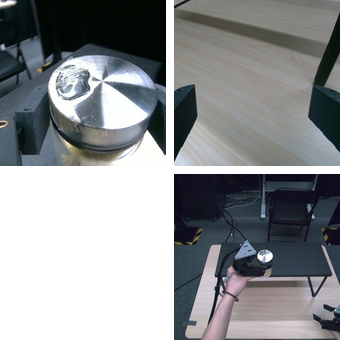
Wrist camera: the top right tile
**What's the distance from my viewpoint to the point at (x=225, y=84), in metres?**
~0.289 metres

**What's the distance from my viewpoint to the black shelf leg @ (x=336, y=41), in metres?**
~0.208 metres

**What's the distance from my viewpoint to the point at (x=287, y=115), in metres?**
~0.241 metres

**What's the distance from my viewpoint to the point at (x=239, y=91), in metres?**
~0.276 metres

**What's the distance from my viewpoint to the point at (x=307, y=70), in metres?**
~0.309 metres

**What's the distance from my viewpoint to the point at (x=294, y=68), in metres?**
~0.313 metres

